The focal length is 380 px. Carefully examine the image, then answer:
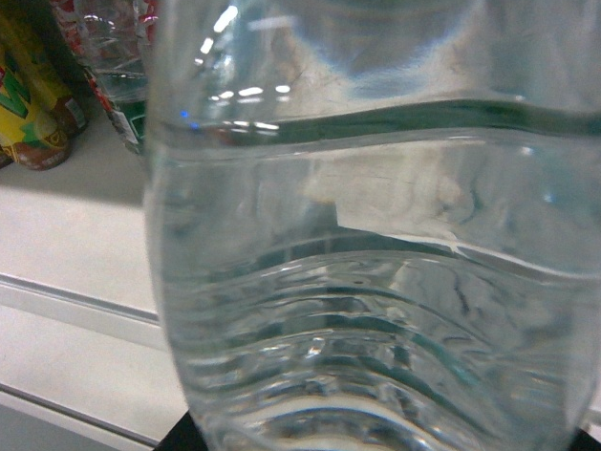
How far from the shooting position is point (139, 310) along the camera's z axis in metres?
0.315

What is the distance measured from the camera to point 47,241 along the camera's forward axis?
389mm

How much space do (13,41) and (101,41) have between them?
209mm

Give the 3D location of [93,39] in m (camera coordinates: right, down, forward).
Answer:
(-0.162, -0.145, 0.303)

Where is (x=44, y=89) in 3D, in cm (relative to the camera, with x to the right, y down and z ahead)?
(-30.8, -16.4, 46.7)

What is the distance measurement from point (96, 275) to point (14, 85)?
242 millimetres

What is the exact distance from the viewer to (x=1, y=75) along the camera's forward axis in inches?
15.85

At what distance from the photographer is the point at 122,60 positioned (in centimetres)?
30.3

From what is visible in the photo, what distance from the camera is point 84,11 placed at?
0.296 metres

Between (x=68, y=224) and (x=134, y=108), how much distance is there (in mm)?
164

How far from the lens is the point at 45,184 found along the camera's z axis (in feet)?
1.512

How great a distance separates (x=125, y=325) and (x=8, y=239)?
0.188 m

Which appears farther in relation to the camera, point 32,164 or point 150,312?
point 32,164

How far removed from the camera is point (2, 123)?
1.414 ft

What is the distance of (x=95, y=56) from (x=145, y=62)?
47 mm

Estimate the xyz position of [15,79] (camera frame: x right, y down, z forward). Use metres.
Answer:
(-0.306, -0.157, 0.418)

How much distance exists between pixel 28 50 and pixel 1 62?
5.8 centimetres

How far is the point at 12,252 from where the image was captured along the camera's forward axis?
383 millimetres

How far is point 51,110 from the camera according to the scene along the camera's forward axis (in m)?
0.474
